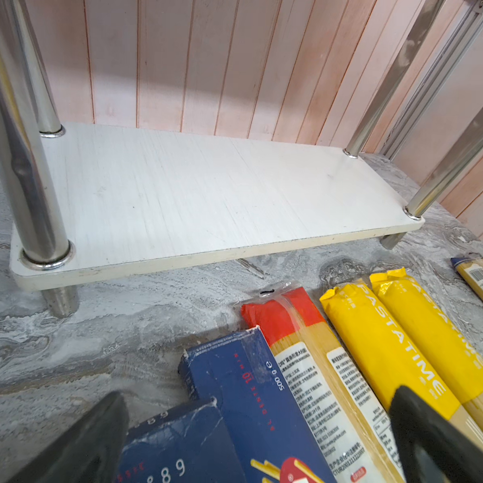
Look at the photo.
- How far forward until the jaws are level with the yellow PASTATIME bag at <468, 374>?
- 0.146 metres
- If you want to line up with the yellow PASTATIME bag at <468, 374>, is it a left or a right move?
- right
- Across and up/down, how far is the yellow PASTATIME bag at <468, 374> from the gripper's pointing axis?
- right by 0.237 metres, down by 0.164 metres
